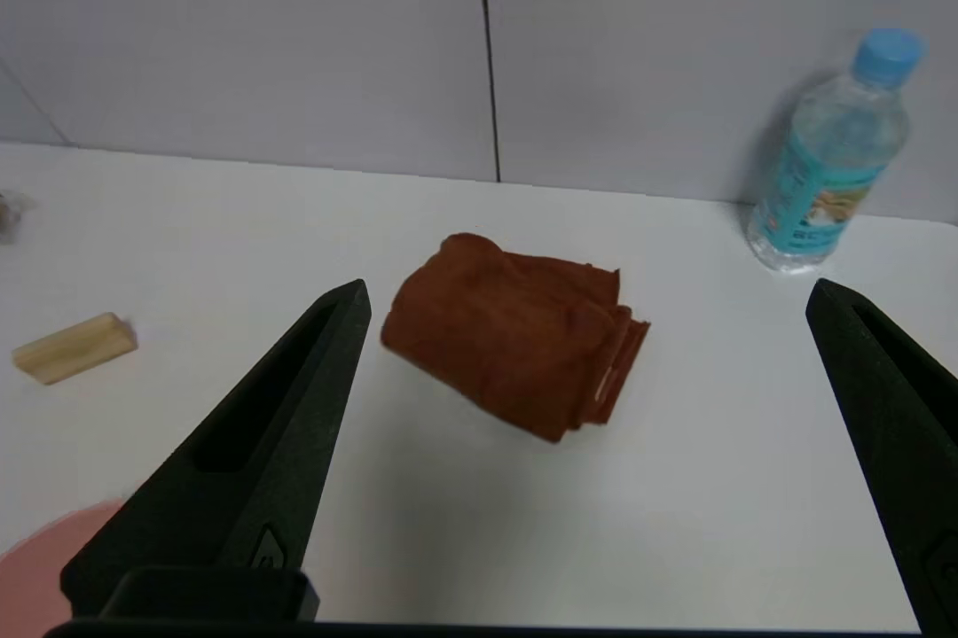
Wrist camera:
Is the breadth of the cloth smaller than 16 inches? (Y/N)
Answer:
Y.
